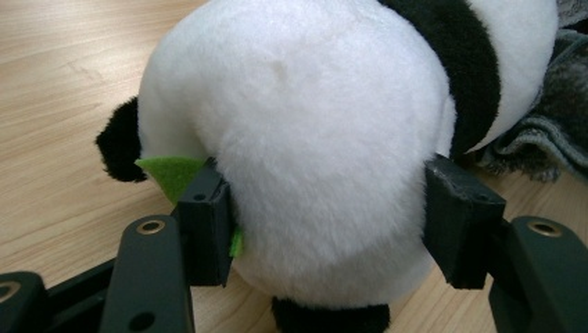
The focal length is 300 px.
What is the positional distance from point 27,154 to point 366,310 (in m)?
0.188

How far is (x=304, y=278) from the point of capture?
81mm

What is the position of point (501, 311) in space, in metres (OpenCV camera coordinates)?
(0.046, 0.032, 0.066)

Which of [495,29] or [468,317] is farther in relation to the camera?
[468,317]

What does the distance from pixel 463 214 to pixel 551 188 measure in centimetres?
22.6

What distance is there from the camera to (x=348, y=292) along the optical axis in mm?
83

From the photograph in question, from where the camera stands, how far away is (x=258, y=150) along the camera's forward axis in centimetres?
7.7

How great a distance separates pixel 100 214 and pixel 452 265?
0.156 meters

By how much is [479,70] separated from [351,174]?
0.271 feet

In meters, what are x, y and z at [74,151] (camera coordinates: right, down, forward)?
(-0.124, -0.008, 0.169)

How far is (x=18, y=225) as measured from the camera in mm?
140

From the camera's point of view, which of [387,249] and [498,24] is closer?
[387,249]

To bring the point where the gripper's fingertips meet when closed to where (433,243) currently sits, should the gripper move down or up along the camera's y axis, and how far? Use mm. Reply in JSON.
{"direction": "down", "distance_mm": 19}

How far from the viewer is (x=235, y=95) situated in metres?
0.092

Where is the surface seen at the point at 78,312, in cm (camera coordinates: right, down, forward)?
(-4.5, 3.1, 6.3)

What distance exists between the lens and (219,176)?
8.2 centimetres

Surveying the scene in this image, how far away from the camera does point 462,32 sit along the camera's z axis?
0.372 ft

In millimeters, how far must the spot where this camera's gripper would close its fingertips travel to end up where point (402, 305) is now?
91

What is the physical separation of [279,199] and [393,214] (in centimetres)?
3.0

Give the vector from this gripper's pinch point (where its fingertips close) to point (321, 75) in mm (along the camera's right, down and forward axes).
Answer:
(-2, -29, -23)

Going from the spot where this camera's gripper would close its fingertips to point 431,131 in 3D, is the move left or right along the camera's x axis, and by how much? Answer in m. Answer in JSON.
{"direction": "right", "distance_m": 0.029}

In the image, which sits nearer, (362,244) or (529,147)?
(362,244)

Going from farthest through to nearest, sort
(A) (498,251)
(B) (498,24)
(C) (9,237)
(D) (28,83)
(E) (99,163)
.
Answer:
(D) (28,83), (E) (99,163), (C) (9,237), (B) (498,24), (A) (498,251)

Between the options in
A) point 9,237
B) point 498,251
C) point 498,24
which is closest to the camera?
point 498,251

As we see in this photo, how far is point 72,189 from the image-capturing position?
0.155 m

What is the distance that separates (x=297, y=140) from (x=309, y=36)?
0.033 metres

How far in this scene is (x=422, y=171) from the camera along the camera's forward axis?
8.3cm
